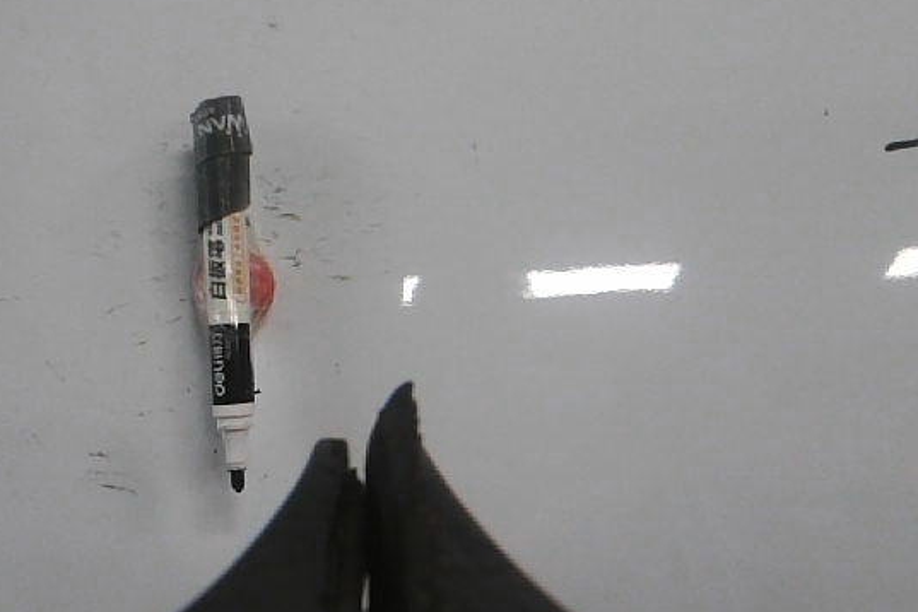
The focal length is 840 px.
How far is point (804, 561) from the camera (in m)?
0.318
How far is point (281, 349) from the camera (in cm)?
31.7
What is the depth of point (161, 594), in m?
0.309
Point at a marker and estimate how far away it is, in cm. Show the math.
Location: (221, 134)
Edges: (219, 98), (244, 484)
Size in pixels = √((244 − 219)² + (484 − 98)²) = 387 px
Actual size ≈ 13.7 cm
Distance = focal length × actual size / size in pixels = 840 × 13.7 / 387 = 29.7 cm
